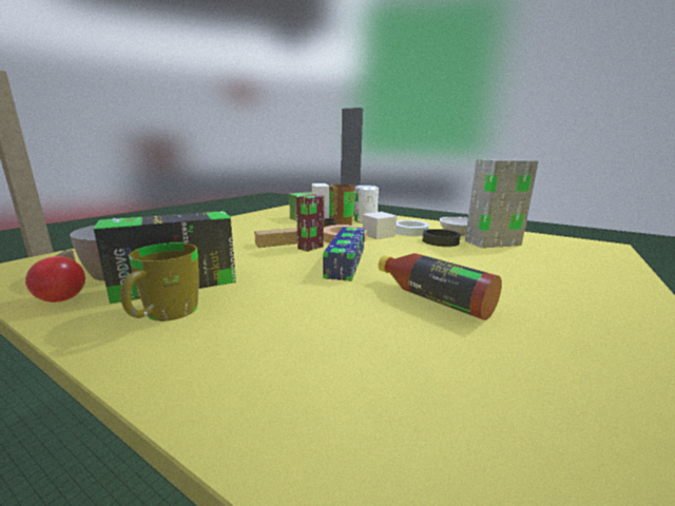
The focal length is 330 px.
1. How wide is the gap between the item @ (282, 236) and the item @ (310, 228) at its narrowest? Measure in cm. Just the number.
2.2
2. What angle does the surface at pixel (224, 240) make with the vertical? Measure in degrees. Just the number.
0
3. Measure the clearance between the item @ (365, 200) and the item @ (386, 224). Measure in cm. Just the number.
10.2
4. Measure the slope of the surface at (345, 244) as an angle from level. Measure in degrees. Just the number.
0
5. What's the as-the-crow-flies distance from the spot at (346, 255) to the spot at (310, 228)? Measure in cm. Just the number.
18.7
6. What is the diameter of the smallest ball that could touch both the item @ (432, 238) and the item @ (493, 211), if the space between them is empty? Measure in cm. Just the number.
2.1
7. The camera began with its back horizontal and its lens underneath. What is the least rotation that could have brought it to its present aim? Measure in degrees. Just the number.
72
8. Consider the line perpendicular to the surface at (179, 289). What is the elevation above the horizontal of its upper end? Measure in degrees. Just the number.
5
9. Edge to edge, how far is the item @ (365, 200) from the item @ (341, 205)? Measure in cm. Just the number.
1.9
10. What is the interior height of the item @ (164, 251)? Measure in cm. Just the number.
8.4
